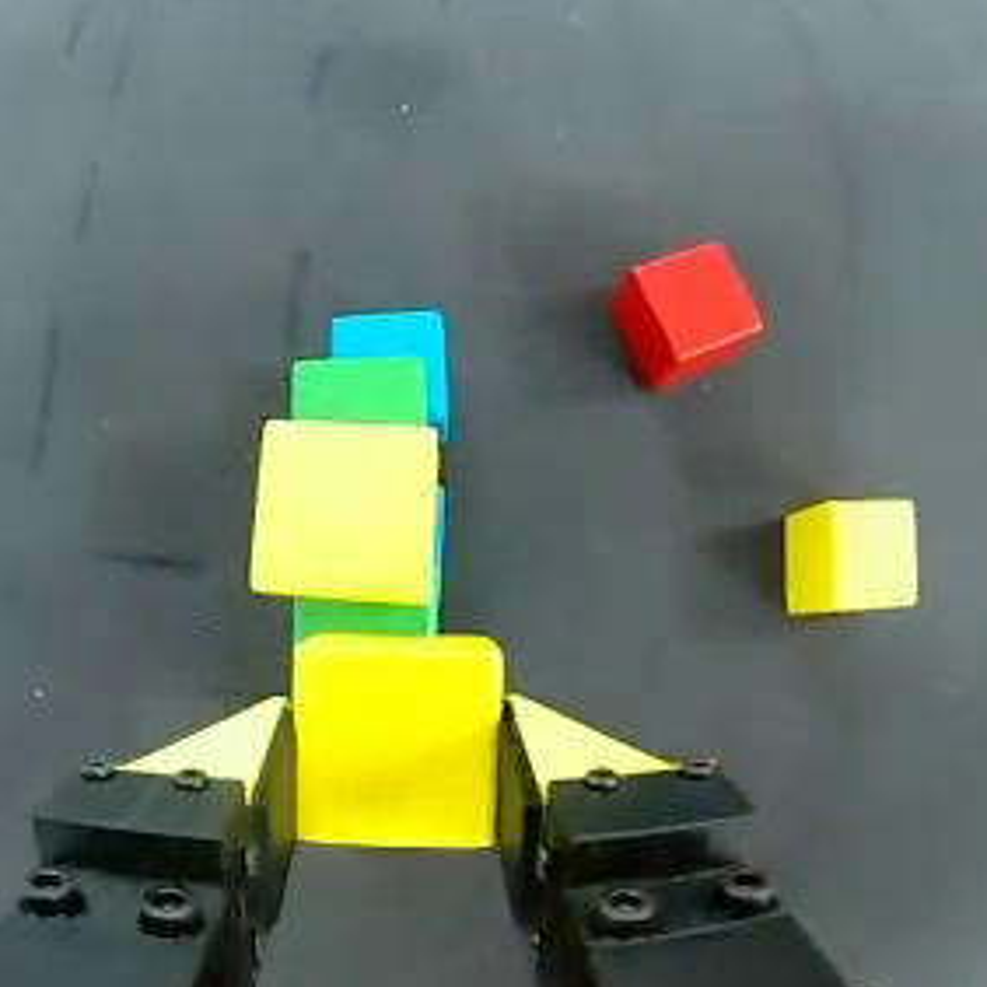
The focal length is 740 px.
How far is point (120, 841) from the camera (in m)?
0.07
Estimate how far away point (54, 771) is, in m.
0.20
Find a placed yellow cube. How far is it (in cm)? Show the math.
Position in the image: (344, 516)
Endpoints: (257, 505), (435, 518)
Span in pixels = sqrt((435 - 257)^2 + (518 - 505)^2) = 178 px
True span: about 3.0 cm
Distance = focal length * true span / span in pixels = 740 * 3.0 / 178 = 12.5 cm
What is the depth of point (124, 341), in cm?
23.2
